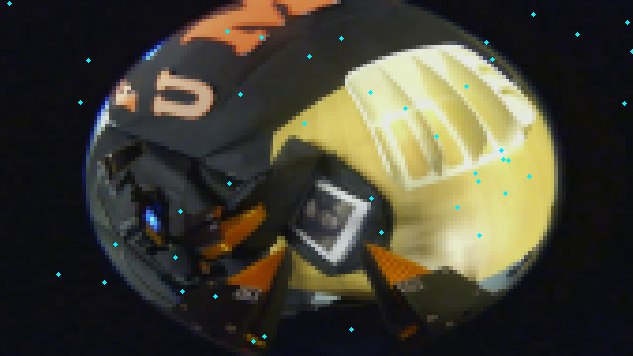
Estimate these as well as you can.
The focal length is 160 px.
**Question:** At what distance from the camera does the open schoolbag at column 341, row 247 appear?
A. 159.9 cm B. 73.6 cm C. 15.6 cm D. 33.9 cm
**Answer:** D

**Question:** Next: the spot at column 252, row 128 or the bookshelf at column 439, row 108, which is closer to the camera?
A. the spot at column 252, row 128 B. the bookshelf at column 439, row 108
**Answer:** B

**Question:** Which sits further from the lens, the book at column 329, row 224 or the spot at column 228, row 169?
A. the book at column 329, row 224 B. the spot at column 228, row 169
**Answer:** B

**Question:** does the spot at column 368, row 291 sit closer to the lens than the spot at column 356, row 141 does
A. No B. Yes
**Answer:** B

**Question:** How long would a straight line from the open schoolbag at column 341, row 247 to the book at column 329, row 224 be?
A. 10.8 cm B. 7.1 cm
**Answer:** B

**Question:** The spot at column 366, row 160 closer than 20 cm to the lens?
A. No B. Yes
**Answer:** A

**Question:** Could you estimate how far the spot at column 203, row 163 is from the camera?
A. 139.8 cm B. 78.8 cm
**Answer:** B

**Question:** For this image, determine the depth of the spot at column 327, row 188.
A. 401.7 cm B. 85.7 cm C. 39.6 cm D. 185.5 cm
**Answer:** C

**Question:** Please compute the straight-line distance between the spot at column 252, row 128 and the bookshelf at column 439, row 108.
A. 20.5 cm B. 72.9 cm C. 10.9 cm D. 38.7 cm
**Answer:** B

